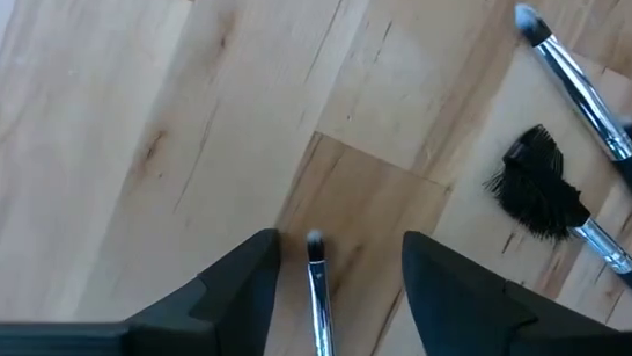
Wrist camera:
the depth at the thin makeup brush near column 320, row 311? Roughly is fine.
Around 10 centimetres.
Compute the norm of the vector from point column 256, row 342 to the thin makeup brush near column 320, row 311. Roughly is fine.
Around 2 centimetres.
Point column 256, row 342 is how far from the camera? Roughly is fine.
Around 8 centimetres.
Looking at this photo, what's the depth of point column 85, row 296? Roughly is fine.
Around 10 centimetres.
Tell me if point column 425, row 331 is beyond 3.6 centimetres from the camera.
Yes.
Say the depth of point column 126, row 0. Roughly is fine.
Around 9 centimetres.
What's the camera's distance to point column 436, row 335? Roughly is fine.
Around 8 centimetres.
